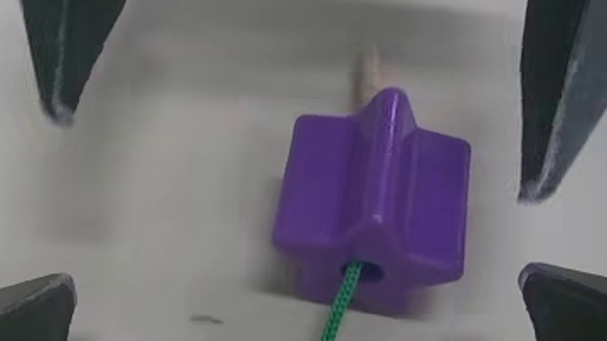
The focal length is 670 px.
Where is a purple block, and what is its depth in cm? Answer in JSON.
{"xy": [372, 199], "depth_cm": 10.5}
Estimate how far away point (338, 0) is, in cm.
17.3
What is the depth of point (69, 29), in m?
0.101
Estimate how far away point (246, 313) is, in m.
0.125
